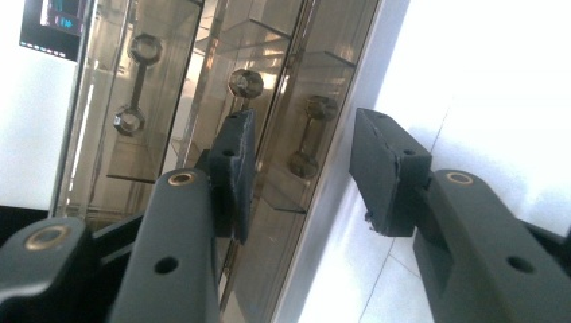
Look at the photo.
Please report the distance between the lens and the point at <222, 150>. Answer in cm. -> The camera is 8.1 centimetres from the point at <222, 150>.
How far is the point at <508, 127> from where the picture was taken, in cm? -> It's about 7.8 centimetres away.
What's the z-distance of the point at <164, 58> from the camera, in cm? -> Roughly 10.4 centimetres from the viewpoint.
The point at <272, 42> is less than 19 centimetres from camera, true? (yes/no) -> yes
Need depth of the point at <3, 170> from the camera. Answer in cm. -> Depth: 65.3 centimetres.
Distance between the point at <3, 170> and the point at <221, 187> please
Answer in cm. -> It comes to 84.4 centimetres.
